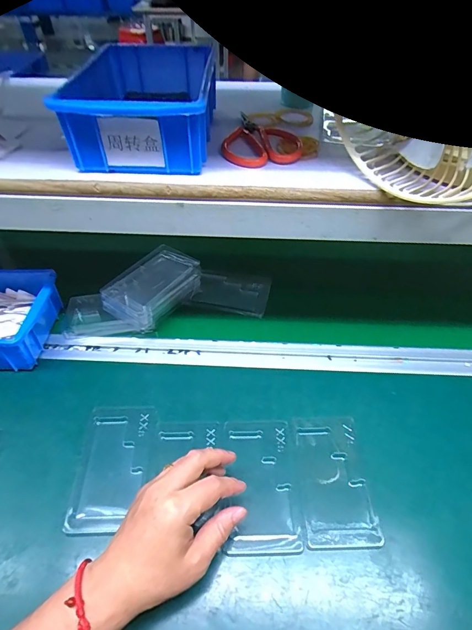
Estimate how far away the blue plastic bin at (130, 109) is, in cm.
38.2
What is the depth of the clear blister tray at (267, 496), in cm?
37.9
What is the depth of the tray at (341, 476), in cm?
38.4
